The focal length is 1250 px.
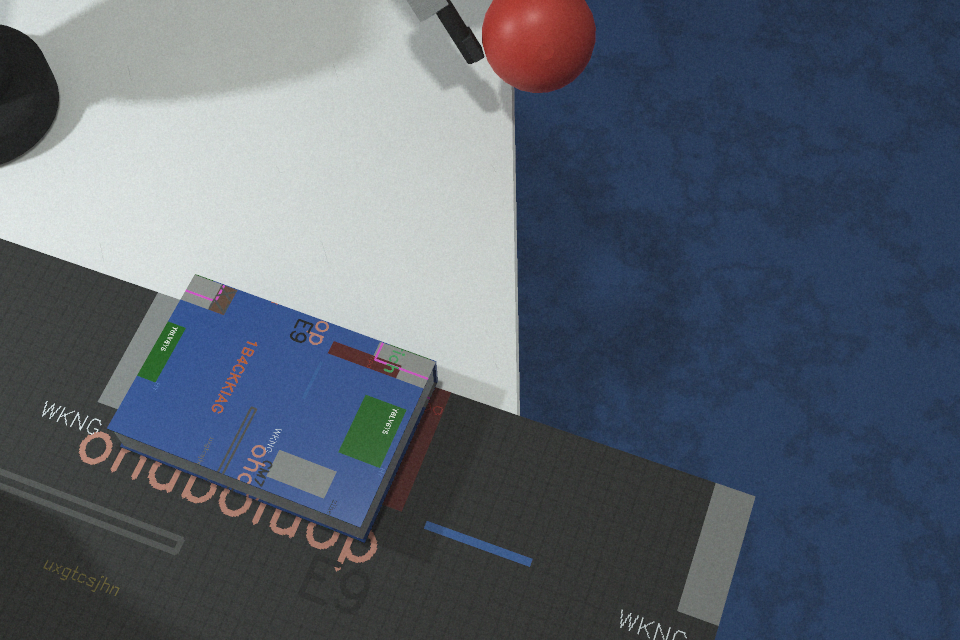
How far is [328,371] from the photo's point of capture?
799 millimetres

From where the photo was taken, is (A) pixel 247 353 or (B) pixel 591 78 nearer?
(A) pixel 247 353

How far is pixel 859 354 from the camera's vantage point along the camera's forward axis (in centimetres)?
170.7

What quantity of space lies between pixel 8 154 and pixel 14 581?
0.32 m

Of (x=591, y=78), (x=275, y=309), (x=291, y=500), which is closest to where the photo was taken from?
(x=291, y=500)

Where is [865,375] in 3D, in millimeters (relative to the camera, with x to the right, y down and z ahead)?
(523, 75, 1693)

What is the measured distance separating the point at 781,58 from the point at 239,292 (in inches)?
52.46

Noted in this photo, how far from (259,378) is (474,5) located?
0.36 metres

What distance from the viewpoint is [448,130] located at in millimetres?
925

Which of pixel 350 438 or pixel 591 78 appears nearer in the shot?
pixel 350 438

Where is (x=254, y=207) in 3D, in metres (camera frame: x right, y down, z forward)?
(-0.162, -0.081, 0.895)

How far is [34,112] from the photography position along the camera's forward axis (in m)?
0.90

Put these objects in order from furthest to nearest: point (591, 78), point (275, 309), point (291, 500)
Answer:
point (591, 78), point (275, 309), point (291, 500)

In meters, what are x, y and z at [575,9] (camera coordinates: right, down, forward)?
(0.063, -0.205, 0.824)

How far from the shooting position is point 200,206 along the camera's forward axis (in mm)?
896

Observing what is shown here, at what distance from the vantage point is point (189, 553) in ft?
2.56

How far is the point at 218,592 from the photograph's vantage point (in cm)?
76.8

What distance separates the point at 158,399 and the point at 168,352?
3.3 centimetres

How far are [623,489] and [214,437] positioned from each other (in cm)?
26.0

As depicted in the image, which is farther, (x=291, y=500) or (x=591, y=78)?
(x=591, y=78)

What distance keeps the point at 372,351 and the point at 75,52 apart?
0.36 meters

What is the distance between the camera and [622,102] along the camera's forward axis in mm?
1899

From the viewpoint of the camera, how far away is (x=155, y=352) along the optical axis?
0.81 metres
